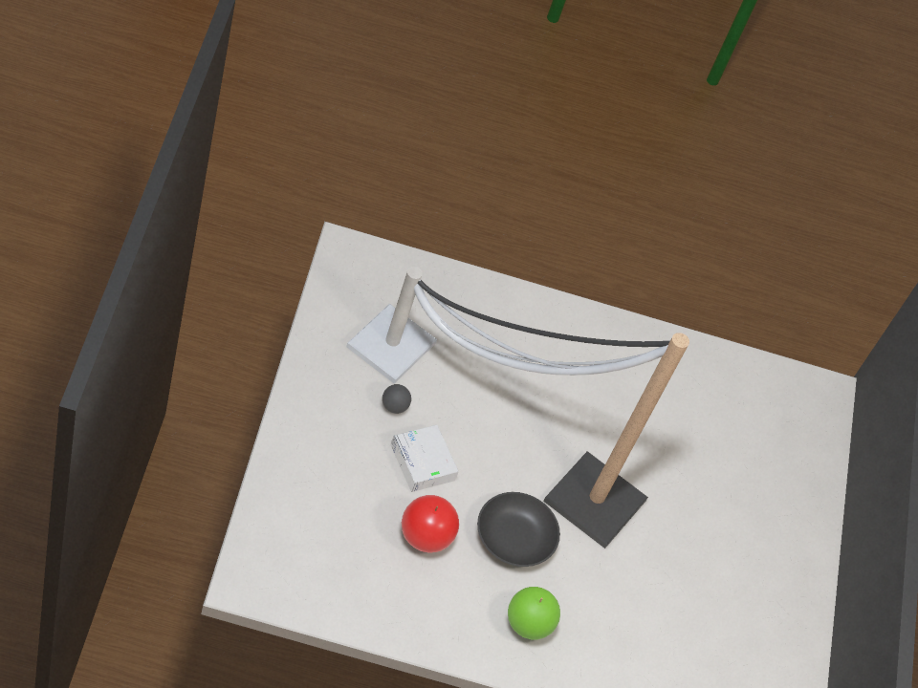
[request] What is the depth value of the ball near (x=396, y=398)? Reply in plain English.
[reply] Relative to the camera, the ball near (x=396, y=398) sits at a depth of 2.83 m.
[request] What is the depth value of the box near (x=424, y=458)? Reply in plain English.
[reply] Relative to the camera, the box near (x=424, y=458) sits at a depth of 2.80 m.
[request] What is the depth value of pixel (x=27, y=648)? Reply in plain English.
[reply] Relative to the camera, pixel (x=27, y=648) sits at a depth of 3.27 m.
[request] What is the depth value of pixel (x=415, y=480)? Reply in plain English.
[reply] Relative to the camera, pixel (x=415, y=480) sits at a depth of 2.78 m.
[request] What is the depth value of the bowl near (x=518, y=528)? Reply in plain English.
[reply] Relative to the camera, the bowl near (x=518, y=528) sits at a depth of 2.79 m.
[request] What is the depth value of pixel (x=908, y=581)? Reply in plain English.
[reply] Relative to the camera, pixel (x=908, y=581) sits at a depth of 2.56 m.
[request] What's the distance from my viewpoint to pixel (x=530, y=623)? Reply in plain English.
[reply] Pixel (x=530, y=623) lies at roughly 2.65 m from the camera.
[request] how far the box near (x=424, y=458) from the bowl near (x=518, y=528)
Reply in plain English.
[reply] The straight-line distance between the box near (x=424, y=458) and the bowl near (x=518, y=528) is 0.17 m.
